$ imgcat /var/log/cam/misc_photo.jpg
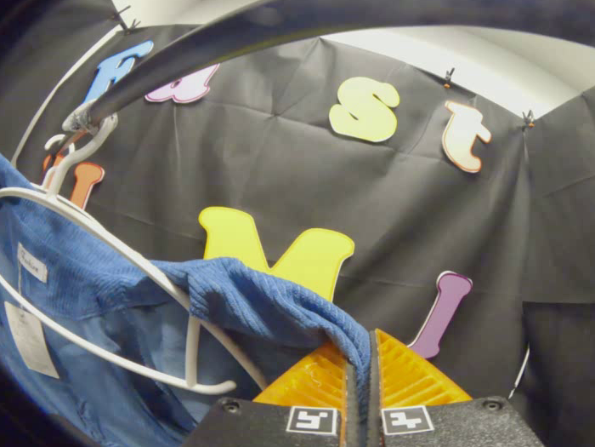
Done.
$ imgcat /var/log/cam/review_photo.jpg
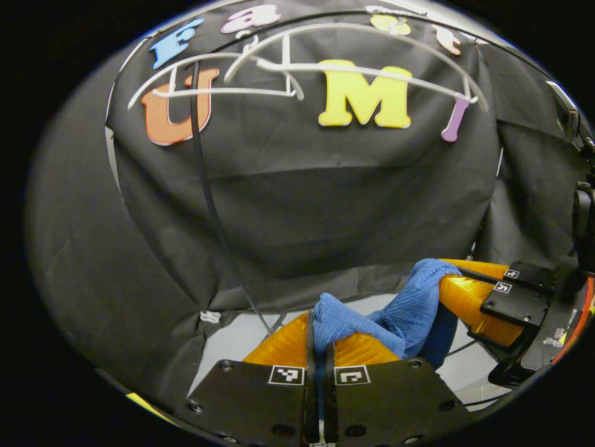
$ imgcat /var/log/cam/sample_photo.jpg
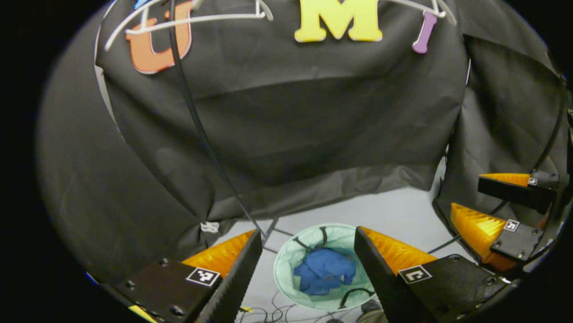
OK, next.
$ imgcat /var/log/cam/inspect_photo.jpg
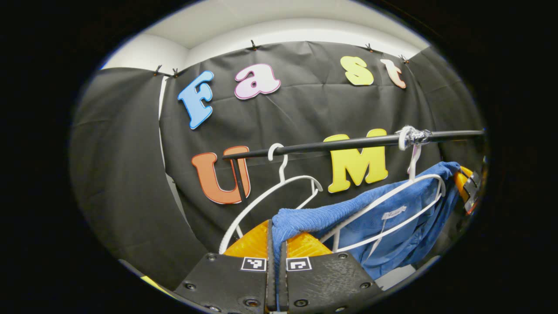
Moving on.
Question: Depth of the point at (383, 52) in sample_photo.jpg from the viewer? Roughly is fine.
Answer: around 19 in

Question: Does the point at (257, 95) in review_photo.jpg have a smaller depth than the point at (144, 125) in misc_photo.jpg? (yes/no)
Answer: yes

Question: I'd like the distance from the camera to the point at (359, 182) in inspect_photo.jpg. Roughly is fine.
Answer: around 21 in

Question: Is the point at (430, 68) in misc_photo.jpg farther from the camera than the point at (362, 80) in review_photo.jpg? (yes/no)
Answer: yes

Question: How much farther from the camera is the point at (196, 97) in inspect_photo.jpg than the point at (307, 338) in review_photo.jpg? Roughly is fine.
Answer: 17 in

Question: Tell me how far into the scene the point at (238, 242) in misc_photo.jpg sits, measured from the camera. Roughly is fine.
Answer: around 24 in

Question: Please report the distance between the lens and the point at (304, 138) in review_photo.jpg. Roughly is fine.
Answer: around 21 in

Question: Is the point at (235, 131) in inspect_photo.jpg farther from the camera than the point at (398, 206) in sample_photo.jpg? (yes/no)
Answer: no

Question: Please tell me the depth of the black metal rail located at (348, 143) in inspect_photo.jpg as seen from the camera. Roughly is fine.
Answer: around 7 in

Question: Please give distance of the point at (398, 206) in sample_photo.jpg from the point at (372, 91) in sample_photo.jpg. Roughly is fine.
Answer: around 35 in

